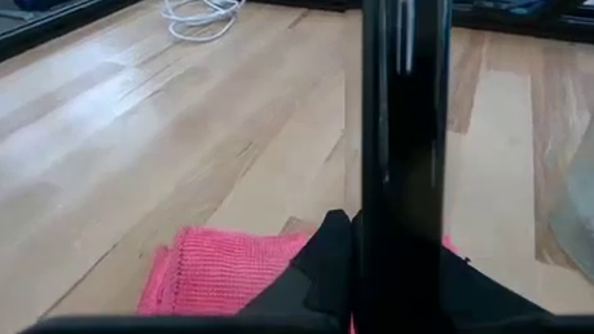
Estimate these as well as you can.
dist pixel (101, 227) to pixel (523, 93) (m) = 0.35
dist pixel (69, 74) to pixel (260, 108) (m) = 0.21
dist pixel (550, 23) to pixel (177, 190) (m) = 0.43
